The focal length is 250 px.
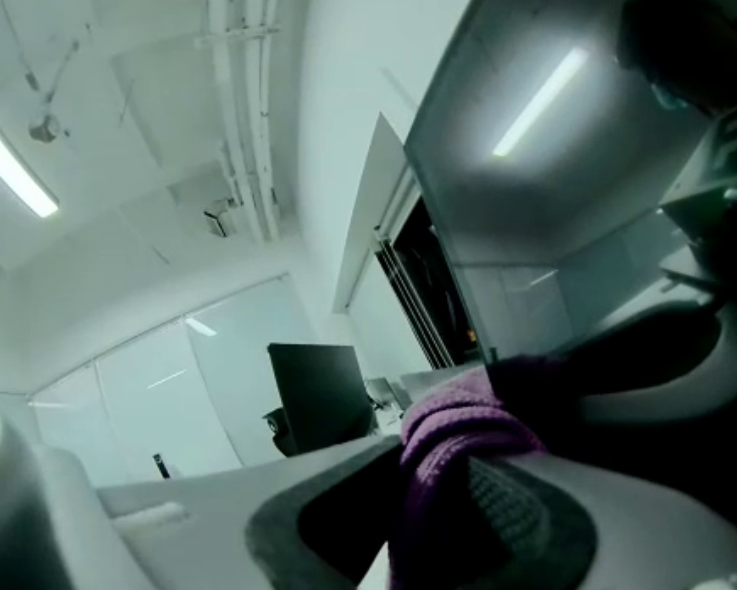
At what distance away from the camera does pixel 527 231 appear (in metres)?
0.067

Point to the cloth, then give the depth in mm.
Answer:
(449,443), 80 mm

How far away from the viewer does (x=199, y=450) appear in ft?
6.873

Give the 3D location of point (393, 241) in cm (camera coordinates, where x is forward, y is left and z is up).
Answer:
(139.7, -13.4, 29.3)

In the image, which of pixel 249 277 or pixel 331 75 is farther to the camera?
pixel 249 277

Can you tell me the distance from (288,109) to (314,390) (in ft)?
7.097

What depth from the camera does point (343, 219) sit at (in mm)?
1394

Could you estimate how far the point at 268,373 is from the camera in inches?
98.13

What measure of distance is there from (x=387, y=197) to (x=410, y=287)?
1.639 ft

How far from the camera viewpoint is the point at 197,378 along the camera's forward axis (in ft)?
7.679

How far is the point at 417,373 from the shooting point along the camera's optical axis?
1.000 metres

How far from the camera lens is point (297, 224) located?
3.110m

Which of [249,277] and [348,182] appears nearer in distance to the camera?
[348,182]

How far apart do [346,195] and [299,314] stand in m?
1.789

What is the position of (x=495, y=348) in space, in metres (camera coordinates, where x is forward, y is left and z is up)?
(0.104, -0.056, -0.024)

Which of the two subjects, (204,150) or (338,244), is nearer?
(338,244)

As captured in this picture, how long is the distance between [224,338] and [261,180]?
155.4 cm

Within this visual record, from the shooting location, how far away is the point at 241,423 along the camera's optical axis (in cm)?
227.6
